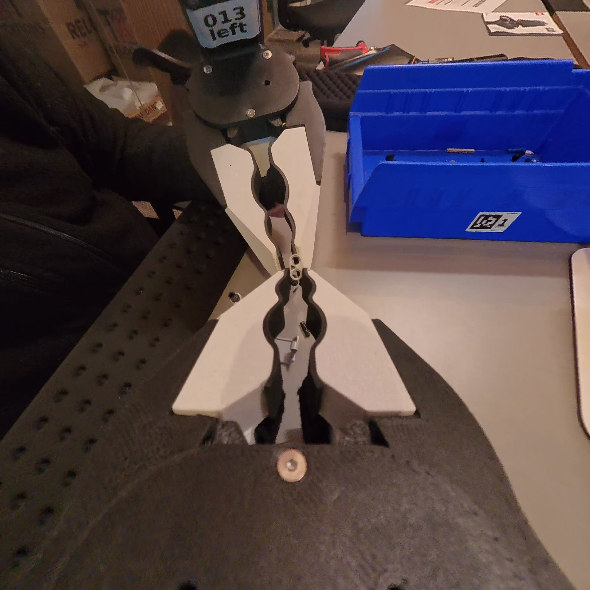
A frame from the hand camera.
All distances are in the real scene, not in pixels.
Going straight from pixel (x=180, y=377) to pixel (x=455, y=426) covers 73 millimetres.
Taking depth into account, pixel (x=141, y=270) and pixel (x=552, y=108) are 561 millimetres apart.
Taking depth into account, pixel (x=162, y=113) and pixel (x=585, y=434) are 2602 millimetres apart.
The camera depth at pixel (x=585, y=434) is 194 millimetres.
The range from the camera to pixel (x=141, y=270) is 271 millimetres.
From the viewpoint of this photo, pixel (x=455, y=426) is 60 millimetres away.
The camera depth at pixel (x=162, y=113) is 1908 millimetres.
